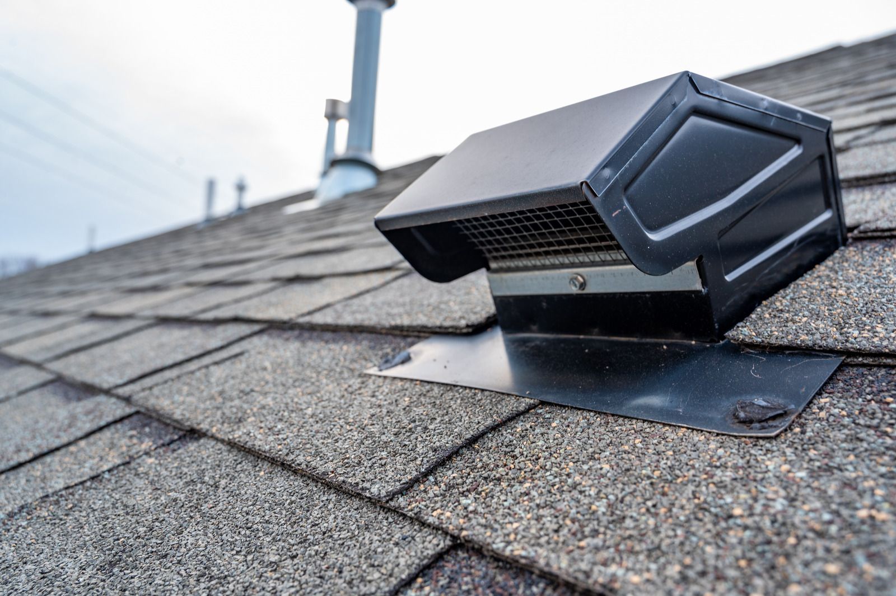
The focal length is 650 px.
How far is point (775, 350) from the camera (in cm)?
43.5
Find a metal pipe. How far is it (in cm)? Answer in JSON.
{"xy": [332, 118], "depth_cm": 278.2}
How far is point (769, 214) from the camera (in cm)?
50.4
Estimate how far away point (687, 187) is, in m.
0.437
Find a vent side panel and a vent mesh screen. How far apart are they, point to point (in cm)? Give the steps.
Vent side panel: pixel (701, 168), depth: about 44.5 cm
Vent mesh screen: pixel (544, 238), depth: about 50.3 cm
Offset across the image: about 10.7 cm
Depth offset = 50.3 - 44.5 = 5.8 cm
Distance = sqrt(offset across the image^2 + depth offset^2) = sqrt(10.7^2 + 5.8^2) = 12.2 cm
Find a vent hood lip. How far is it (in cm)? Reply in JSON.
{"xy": [481, 207], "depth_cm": 43.8}
